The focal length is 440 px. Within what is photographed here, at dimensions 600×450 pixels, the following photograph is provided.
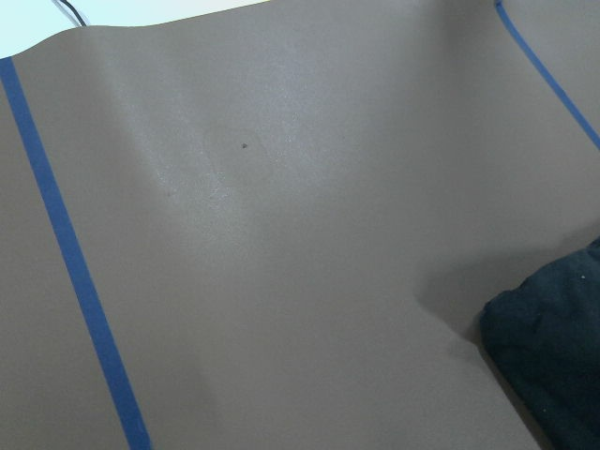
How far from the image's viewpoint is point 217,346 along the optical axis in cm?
24.2

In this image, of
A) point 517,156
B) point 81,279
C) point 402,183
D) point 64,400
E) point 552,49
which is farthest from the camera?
point 552,49

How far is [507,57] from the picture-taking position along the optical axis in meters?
0.377

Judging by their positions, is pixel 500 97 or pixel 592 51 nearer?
pixel 500 97

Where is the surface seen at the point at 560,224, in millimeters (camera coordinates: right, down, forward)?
(191, -2, 320)

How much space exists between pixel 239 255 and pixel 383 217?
10.0 centimetres

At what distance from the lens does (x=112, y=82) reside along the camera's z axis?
11.52 inches

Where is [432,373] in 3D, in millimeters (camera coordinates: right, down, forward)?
(79, 87, 260)

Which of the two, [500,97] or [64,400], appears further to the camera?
[500,97]

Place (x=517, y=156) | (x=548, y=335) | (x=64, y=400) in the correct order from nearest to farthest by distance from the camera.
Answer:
(x=64, y=400) → (x=548, y=335) → (x=517, y=156)

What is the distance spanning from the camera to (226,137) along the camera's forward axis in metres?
0.294

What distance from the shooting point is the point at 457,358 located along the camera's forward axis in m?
0.267

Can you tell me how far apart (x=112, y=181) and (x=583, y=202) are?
337 mm

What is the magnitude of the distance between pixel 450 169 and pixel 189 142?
186mm

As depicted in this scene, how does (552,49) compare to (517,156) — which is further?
(552,49)

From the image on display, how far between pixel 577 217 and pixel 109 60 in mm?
356

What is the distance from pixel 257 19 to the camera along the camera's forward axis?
338 mm

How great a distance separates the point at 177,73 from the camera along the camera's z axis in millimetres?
305

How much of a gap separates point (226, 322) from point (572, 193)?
0.276 meters

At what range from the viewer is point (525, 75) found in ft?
1.220

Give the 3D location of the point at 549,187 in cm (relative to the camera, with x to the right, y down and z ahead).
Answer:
(19.0, -3.1, 33.1)

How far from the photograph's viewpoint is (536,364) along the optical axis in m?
0.262

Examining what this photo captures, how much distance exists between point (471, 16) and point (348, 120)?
0.174 m
